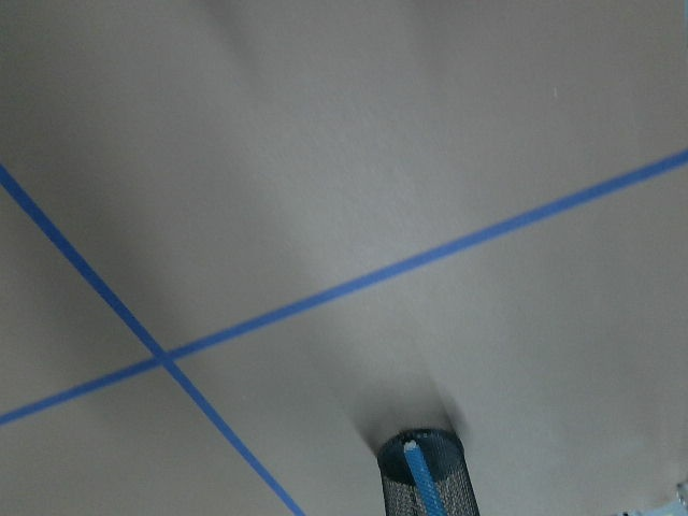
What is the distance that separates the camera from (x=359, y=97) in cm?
29.5

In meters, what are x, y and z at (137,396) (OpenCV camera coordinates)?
(-0.173, 0.117, 0.413)

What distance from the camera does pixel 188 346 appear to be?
388 mm

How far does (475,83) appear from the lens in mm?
294

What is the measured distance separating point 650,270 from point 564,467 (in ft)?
0.748

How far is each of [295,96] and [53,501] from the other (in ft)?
1.515

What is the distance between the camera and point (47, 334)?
0.377 metres

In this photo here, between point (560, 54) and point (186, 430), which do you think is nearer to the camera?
point (560, 54)

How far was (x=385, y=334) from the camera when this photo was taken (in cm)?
39.0

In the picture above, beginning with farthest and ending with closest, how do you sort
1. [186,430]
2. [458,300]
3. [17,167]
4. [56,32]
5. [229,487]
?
[229,487]
[186,430]
[458,300]
[17,167]
[56,32]

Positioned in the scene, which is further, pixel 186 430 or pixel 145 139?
pixel 186 430

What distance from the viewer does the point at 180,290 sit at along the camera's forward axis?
0.361m

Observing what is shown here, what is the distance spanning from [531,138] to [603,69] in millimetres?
54

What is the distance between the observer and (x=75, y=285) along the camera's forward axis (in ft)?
1.162

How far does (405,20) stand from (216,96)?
0.381 ft

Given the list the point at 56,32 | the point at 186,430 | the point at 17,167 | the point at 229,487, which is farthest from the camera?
the point at 229,487

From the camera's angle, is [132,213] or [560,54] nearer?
[560,54]

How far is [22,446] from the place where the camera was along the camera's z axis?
440 mm

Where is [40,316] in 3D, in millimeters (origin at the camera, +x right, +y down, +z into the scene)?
(-226, 45, 368)

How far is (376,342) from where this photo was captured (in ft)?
1.290

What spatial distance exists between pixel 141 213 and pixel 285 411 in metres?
0.209

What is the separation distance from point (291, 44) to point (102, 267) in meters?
0.201

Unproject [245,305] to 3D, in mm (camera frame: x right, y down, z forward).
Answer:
(-74, 37, 370)
